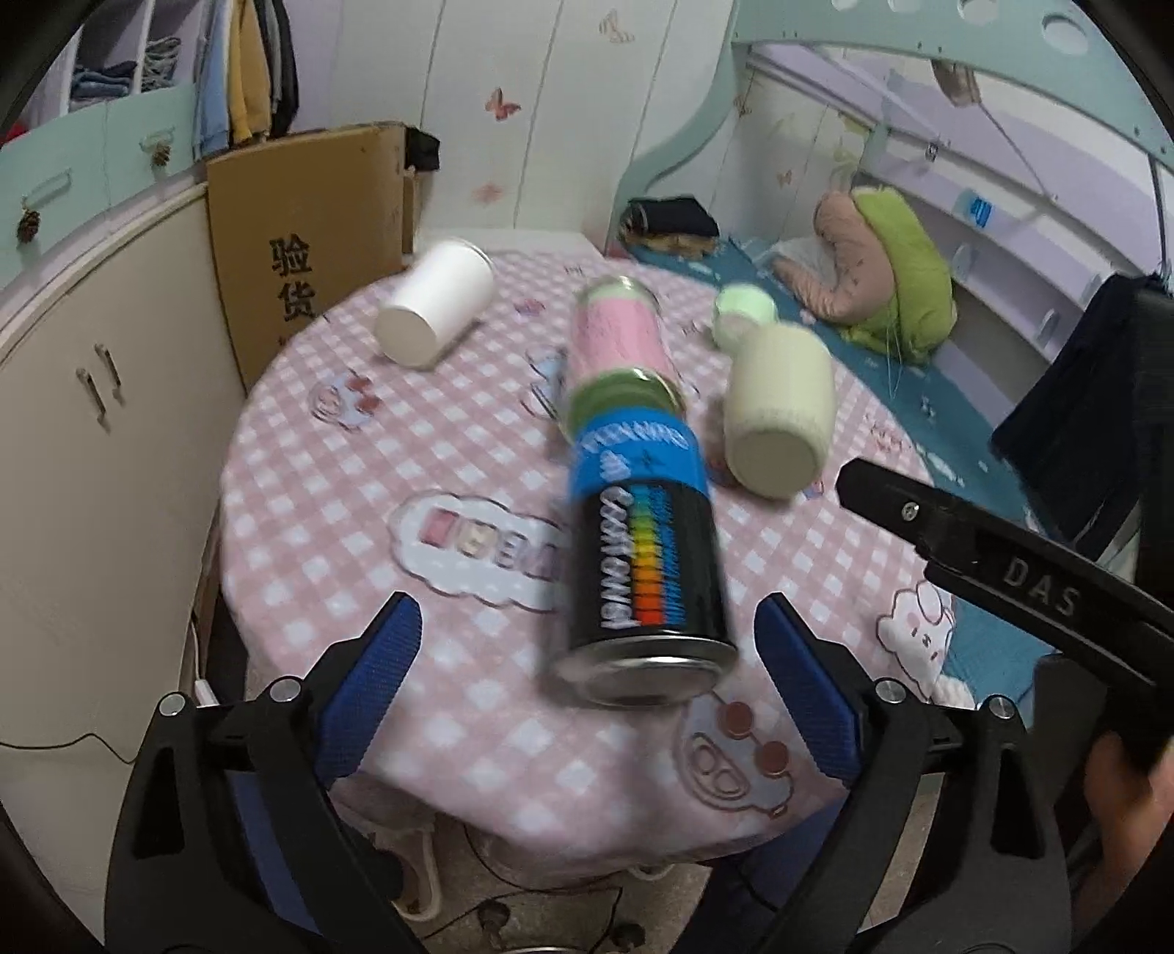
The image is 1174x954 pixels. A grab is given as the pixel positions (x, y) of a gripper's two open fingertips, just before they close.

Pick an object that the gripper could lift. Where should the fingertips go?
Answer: [[536, 540], [721, 561]]

